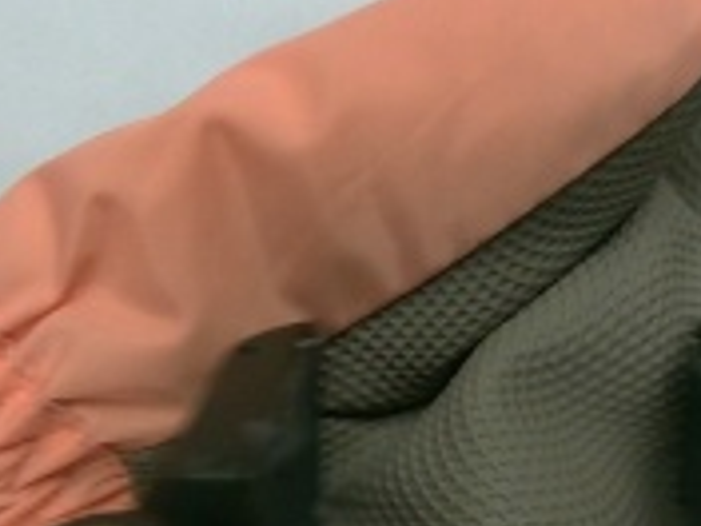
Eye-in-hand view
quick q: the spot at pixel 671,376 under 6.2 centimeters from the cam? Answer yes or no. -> No
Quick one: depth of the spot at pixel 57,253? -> Approx. 12.1 centimeters
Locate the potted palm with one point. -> Not in view
